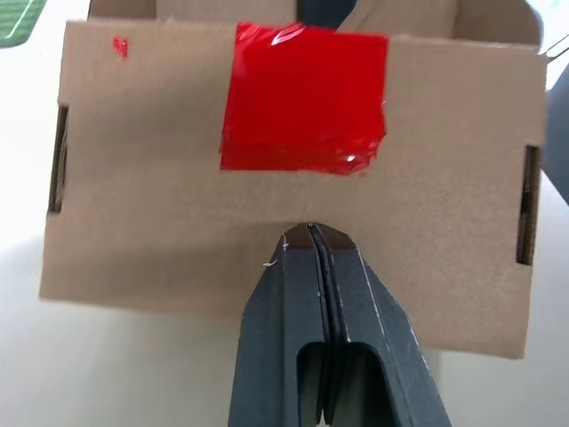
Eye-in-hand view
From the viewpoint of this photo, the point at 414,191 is 0.10 m away.
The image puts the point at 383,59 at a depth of 0.10 m.
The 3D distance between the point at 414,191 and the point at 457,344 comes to 0.05 m.
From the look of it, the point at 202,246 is 0.10 m from the camera.
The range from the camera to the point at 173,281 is 0.10 m.
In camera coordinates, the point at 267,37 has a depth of 0.10 m.
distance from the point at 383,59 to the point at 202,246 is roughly 0.08 m
